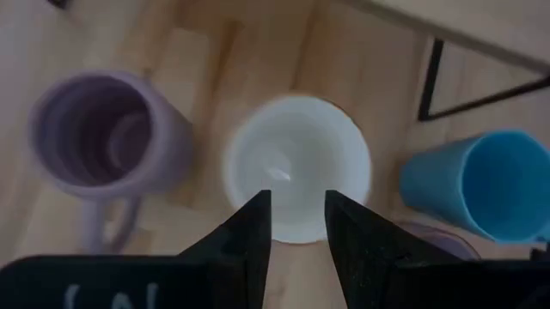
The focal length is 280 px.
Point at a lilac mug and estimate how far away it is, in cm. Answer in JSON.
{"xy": [112, 146], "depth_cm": 25.8}
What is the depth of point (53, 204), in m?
0.252
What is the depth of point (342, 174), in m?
0.180
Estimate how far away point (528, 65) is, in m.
0.171
